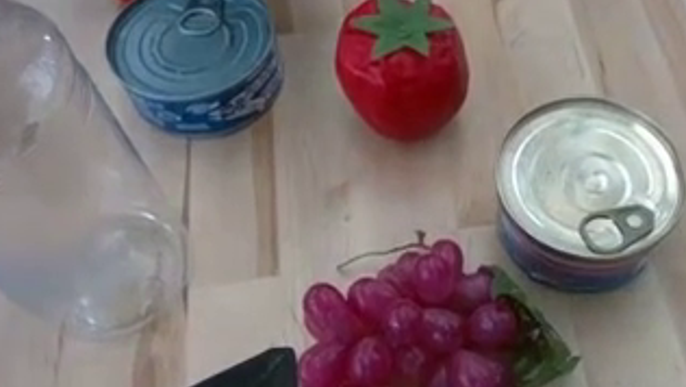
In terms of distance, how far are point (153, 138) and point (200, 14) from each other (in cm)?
6.9

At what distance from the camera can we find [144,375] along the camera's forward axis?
32.3cm

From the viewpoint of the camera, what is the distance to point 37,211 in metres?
0.255

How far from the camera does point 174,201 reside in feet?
1.224

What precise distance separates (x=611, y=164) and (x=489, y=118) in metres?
0.087

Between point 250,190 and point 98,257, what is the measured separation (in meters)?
0.098

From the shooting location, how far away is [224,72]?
37.1 centimetres

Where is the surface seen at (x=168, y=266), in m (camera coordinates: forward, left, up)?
(0.332, 0.077, -0.033)

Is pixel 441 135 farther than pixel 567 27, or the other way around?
pixel 567 27

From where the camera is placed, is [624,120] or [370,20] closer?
[624,120]

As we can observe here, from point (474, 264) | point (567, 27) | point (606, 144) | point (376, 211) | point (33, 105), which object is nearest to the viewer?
point (33, 105)

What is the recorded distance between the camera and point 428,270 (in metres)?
0.284

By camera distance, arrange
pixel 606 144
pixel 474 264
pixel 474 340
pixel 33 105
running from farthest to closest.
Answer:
pixel 474 264, pixel 606 144, pixel 474 340, pixel 33 105

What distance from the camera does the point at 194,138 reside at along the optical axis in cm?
38.8

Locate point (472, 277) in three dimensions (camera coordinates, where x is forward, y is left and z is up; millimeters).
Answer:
(290, -54, -35)

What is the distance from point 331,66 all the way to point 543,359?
21.4cm

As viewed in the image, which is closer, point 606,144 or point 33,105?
point 33,105

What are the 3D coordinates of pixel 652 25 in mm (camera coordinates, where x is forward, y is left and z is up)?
(399, -182, 100)

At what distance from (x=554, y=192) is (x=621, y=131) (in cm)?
4.6

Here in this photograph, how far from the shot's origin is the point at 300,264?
1.124ft

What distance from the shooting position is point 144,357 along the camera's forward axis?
1.075 ft

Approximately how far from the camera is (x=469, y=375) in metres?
0.263

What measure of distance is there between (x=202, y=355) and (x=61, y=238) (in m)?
0.088
